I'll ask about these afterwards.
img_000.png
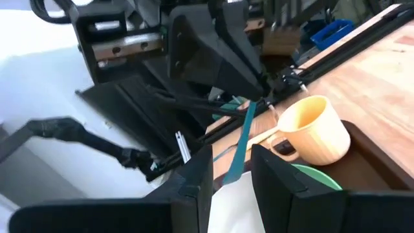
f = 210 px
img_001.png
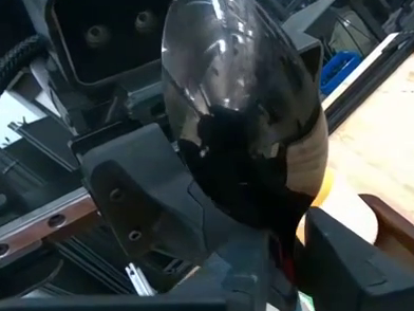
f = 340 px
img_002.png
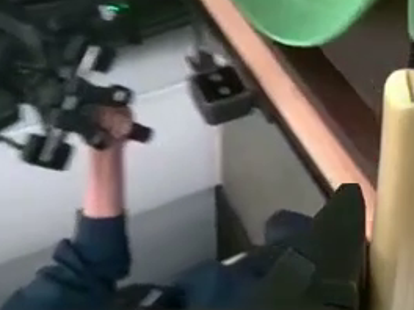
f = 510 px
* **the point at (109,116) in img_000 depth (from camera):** 118.3 in.
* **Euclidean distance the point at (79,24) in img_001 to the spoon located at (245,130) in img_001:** 3.3 in.
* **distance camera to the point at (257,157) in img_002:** 126.3 in.
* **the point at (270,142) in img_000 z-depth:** 20.0 in.
